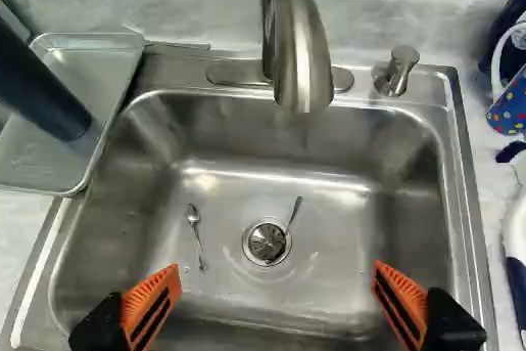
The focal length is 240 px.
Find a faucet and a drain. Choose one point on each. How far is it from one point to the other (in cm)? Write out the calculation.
Faucet: at (295, 44), depth ≈ 18.8 cm
Drain: at (266, 243), depth ≈ 54.3 cm
Difference in the image plane ≈ 20.1 cm
Depth difference = 54.3 - 18.8 = 35.5 cm
Total distance = √(difference in the image plane² + depth difference²) = √(20.1² + 35.5²) = 40.8 cm
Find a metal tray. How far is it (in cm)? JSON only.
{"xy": [11, 154], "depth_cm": 39.0}
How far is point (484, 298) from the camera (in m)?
0.309
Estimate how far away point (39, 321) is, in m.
0.322
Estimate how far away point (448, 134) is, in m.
0.385
